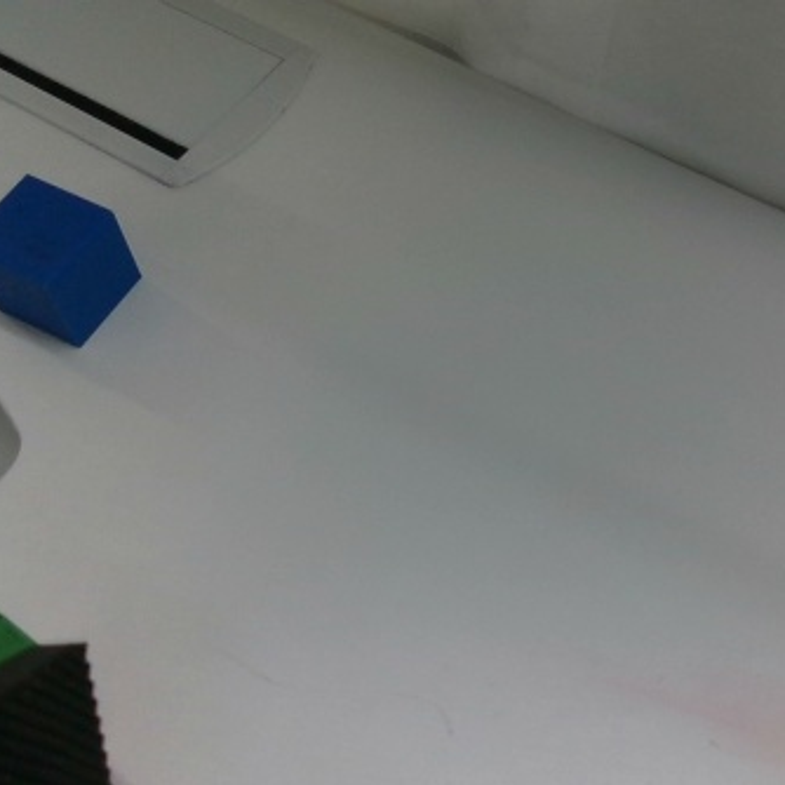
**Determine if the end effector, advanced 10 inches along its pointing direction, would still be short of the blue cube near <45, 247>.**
yes

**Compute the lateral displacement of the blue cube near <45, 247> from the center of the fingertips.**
left by 21.9 centimetres

